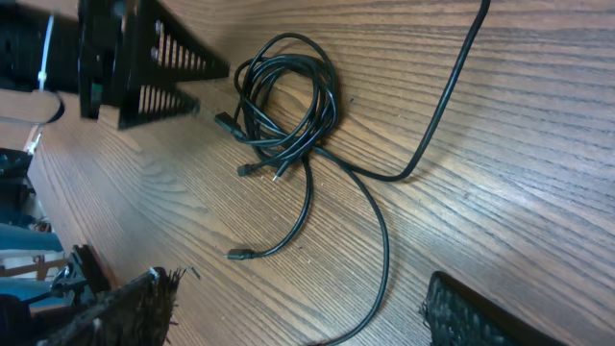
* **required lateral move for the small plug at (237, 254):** left
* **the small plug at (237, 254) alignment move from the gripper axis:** left by 7.1cm; down by 14.1cm
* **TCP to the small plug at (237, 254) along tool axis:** 18.6cm
